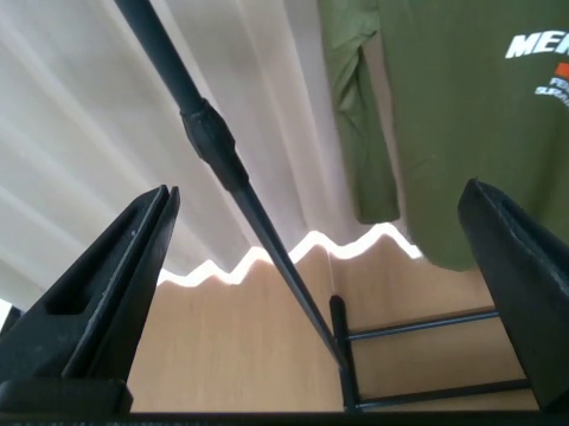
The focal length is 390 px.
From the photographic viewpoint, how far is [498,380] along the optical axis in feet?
2.659

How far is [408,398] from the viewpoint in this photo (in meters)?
0.822

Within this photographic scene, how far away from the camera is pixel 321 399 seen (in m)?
0.857

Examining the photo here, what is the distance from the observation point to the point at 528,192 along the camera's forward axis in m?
0.401

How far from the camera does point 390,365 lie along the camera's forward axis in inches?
34.88

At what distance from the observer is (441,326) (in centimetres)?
90.4

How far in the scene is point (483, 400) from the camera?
30.93 inches

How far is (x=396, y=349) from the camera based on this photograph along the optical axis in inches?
35.51

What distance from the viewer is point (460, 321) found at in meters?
0.893
